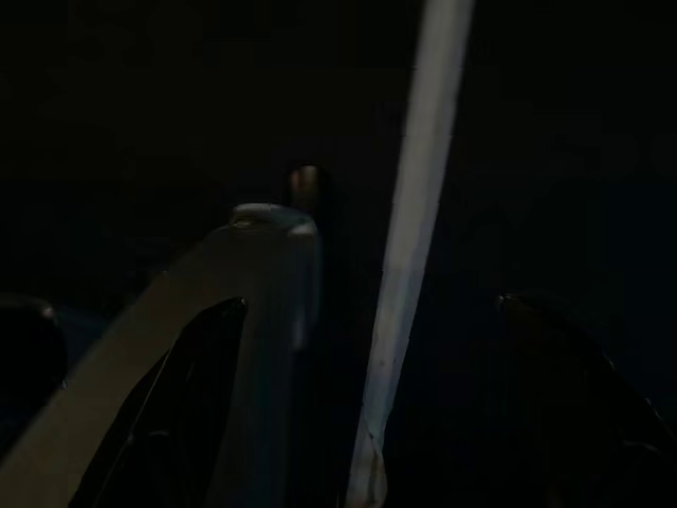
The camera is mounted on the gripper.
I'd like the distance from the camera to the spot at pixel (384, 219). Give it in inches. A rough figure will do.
24 inches
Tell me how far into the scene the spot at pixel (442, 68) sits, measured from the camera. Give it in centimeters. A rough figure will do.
58 centimeters
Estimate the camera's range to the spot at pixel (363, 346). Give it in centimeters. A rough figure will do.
68 centimeters
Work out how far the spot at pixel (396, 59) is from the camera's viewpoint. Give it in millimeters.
589 millimeters
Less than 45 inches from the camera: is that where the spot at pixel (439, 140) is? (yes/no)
Yes
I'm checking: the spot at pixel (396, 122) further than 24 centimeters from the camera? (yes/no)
Yes
